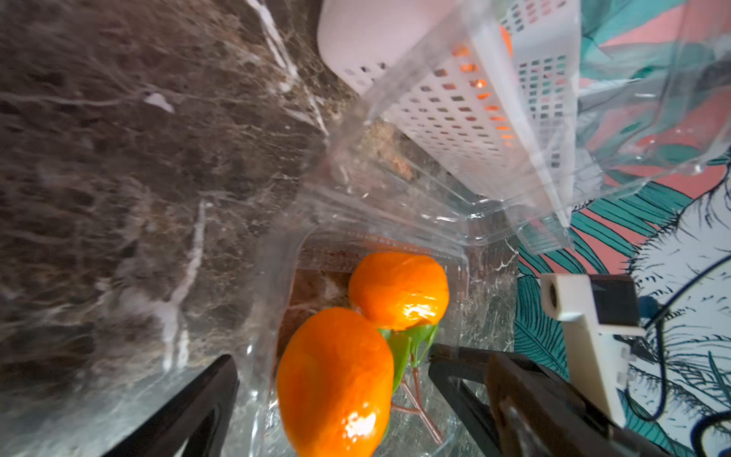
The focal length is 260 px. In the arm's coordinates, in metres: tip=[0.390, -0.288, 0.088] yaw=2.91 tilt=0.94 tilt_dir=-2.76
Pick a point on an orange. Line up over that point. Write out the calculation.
Orange: pixel (336, 365)
Going straight down, the gripper lands at: (265, 320)
Offset right in the picture ≈ 0.010 m
Offset up in the picture ≈ -0.011 m
Picture right, in the arm's axes = (cos(yaw), sin(yaw)) = (cos(2.91), sin(2.91)) = (-0.973, 0.230)
Picture up, in the arm's axes = (-sin(yaw), cos(yaw)) = (-0.230, -0.973)
Move = offset right × picture right + offset up × picture up = 0.010 × (-0.973, 0.230) + (-0.011) × (-0.230, -0.973) = (-0.007, 0.013) m
Target = tip + move = (0.390, -0.288) + (-0.007, 0.013) = (0.383, -0.275) m
Length of the move = √((-0.007)² + 0.013²) = 0.015 m
Lined up to begin with (within 0.02 m)? 0.015 < 0.02, so yes
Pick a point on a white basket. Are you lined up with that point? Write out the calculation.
White basket: pixel (488, 113)
Going straight down, the gripper lands at: (265, 320)
Offset right in the picture ≈ 0.075 m
Offset up in the picture ≈ 0.104 m
Picture right, in the arm's axes = (cos(yaw), sin(yaw)) = (cos(2.91), sin(2.91)) = (-0.973, 0.230)
Picture up, in the arm's axes = (-sin(yaw), cos(yaw)) = (-0.230, -0.973)
Move = offset right × picture right + offset up × picture up = 0.075 × (-0.973, 0.230) + 0.104 × (-0.230, -0.973) = (-0.097, -0.084) m
Target = tip + move = (0.390, -0.288) + (-0.097, -0.084) = (0.293, -0.372) m
Length of the move = √((-0.097)² + (-0.084)²) = 0.128 m
Lined up (within 0.02 m)? 0.128 ≥ 0.02, so no
